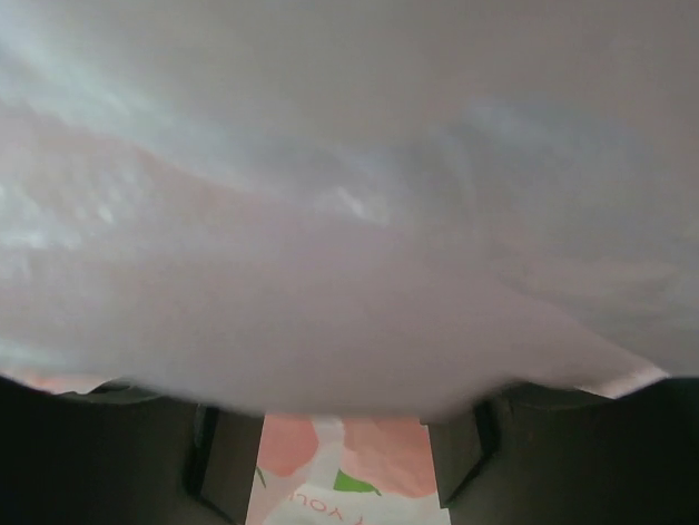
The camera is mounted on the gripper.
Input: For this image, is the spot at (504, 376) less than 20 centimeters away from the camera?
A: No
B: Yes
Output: B
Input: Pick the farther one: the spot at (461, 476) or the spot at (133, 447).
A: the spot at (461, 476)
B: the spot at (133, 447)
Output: A
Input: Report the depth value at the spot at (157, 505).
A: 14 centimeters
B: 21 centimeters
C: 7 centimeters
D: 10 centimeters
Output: C
